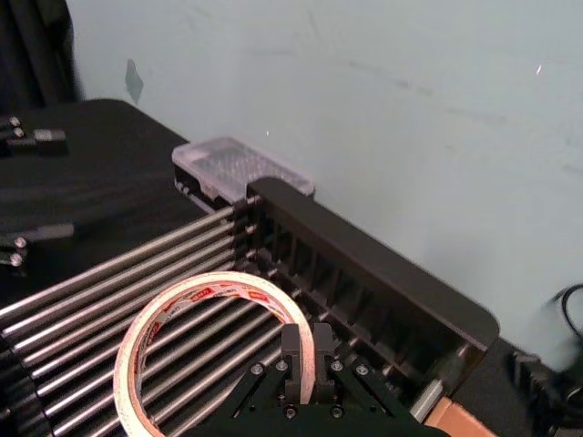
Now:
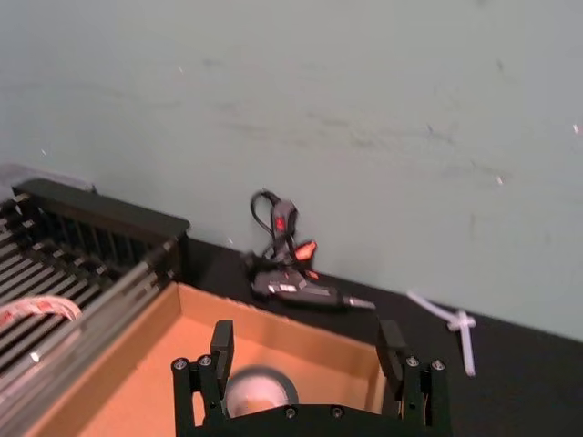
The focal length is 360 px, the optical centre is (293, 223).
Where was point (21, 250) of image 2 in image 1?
[236, 258]
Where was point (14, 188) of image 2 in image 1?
[248, 185]
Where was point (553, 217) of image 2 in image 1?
out of view
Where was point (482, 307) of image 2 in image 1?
out of view
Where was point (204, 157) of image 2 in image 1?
[506, 204]
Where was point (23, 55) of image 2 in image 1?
[286, 18]
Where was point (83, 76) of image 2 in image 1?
[357, 55]
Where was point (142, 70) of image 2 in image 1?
[460, 60]
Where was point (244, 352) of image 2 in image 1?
out of view
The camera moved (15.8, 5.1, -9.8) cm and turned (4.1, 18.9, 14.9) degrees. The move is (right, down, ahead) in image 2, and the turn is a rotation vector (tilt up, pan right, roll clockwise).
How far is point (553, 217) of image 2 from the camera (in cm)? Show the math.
Same point in image 1: out of view, so can't triangulate
Estimated depth ~ 30.1 cm
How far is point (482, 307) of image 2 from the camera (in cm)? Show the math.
Same point in image 1: out of view, so can't triangulate
Estimated depth ~ 37.2 cm
